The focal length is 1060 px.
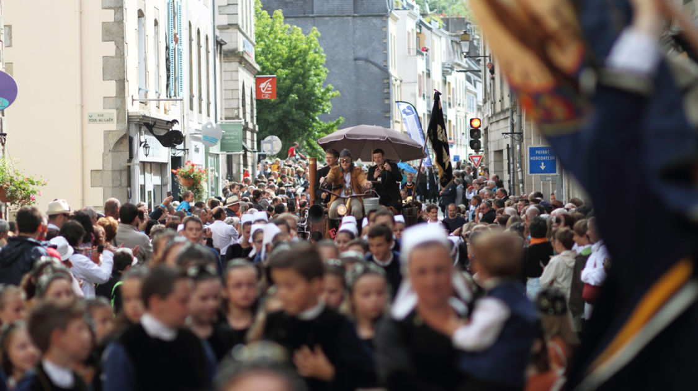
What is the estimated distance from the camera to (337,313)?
498 cm

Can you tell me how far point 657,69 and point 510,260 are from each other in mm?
1141

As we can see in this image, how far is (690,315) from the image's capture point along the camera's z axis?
3193 mm

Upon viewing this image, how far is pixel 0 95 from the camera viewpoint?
13.2m

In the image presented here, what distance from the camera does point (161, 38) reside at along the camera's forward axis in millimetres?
30219

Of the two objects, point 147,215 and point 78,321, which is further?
point 147,215

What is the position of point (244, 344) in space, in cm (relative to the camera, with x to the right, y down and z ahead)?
(-55, 78, 555)

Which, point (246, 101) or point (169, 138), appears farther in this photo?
point (246, 101)

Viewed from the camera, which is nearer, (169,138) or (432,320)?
(432,320)

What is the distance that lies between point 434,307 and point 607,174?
1.17 meters

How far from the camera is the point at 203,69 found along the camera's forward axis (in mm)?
38344

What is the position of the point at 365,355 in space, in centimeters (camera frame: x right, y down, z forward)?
(8, 75, 496)

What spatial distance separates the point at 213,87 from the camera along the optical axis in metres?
40.4

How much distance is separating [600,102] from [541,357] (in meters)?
1.95

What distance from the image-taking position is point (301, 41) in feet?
212

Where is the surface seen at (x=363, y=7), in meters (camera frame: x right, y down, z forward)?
(1.07, -14.16, 79.88)

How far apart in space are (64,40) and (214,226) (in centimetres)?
1286

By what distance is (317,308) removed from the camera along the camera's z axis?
16.3 ft

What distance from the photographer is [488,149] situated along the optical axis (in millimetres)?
47062

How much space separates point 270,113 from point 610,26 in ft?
197

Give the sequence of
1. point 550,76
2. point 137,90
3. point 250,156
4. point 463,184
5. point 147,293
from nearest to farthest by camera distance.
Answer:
point 550,76 → point 147,293 → point 137,90 → point 463,184 → point 250,156

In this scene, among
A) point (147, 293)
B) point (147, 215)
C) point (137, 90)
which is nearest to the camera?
point (147, 293)

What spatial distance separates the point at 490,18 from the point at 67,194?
75.4ft
